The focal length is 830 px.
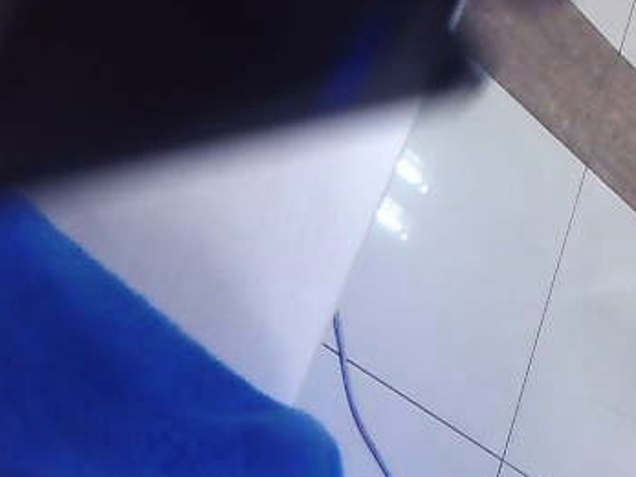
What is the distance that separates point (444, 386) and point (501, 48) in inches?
25.98

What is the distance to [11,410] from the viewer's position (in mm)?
195

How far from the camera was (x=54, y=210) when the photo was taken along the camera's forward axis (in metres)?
0.235

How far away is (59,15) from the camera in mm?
109

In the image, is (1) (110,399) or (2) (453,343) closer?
(1) (110,399)

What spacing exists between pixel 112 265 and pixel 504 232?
4.228 ft

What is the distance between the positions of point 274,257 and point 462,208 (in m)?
1.187

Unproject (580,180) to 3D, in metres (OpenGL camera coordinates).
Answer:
(0.518, 0.115, -1.612)

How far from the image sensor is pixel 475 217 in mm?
1437

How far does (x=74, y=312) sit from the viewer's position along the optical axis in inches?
8.28

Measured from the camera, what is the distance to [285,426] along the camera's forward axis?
222 mm

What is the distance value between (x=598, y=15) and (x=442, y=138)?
590 mm

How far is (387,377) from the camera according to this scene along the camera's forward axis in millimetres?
1261

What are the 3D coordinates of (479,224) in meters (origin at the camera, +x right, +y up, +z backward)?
(0.283, 0.024, -1.439)

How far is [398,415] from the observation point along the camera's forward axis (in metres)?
1.256

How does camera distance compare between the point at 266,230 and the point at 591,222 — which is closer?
the point at 266,230

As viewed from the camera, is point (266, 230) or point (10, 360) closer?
point (10, 360)

